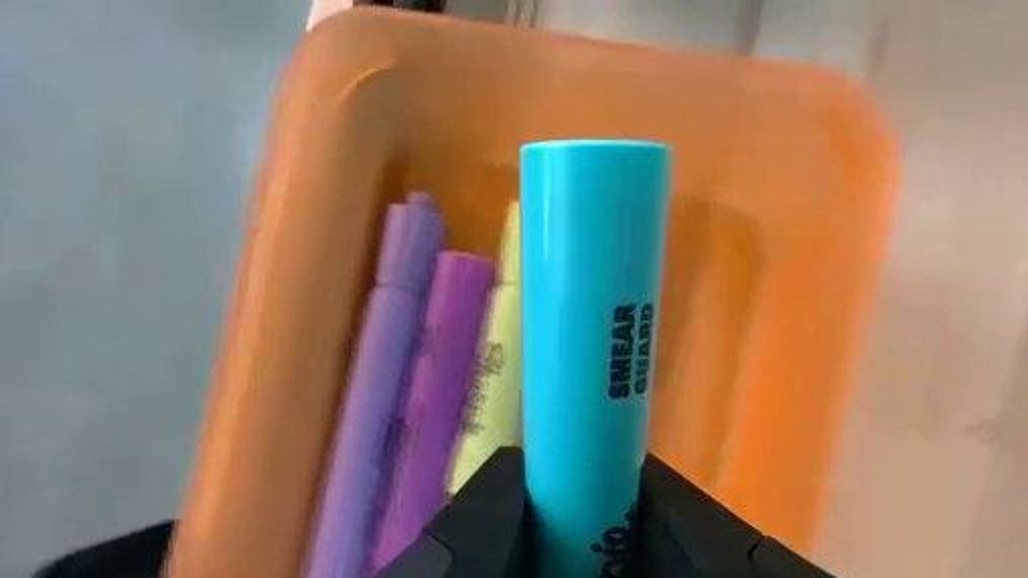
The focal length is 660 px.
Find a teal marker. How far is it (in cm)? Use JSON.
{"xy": [593, 181], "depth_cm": 7.1}
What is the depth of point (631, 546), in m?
0.09
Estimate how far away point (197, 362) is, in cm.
113.1
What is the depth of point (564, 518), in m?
0.08
